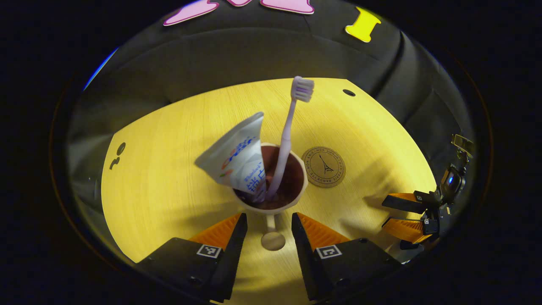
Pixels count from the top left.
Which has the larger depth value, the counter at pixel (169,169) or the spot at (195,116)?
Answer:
the spot at (195,116)
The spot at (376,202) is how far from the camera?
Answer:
about 18.8 cm
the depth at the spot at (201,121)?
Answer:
about 28.3 cm
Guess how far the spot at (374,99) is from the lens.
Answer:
about 56.2 cm
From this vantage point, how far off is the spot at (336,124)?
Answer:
about 29.1 cm
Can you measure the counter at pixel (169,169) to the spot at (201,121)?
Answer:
about 14.6 cm
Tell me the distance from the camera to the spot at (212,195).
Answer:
about 19.7 cm
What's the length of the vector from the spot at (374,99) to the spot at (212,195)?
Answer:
about 92.5 cm
